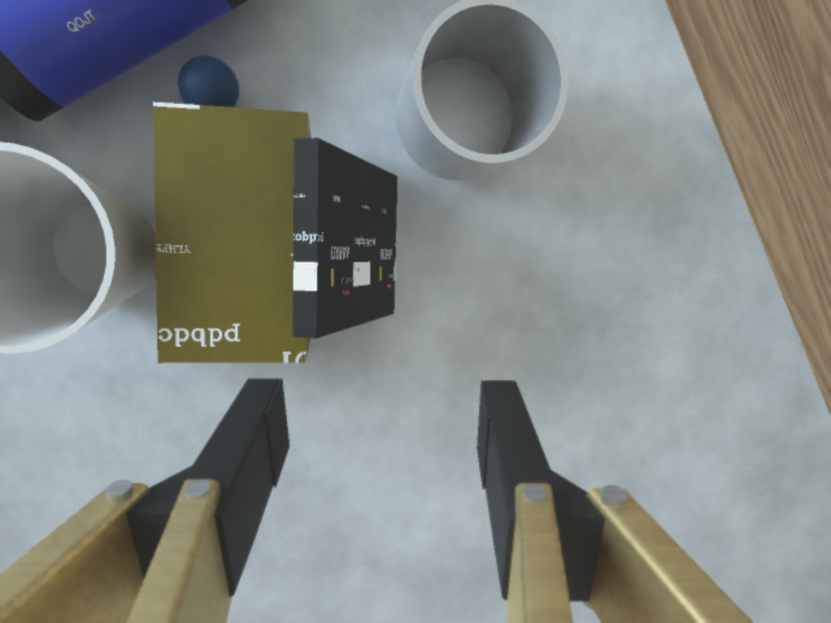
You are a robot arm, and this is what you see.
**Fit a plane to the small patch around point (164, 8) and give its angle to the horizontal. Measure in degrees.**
57

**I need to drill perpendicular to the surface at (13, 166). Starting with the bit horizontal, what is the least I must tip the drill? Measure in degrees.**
7

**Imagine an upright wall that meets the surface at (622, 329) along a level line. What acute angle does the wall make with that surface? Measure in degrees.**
90

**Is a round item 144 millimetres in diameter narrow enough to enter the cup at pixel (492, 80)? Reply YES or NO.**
NO

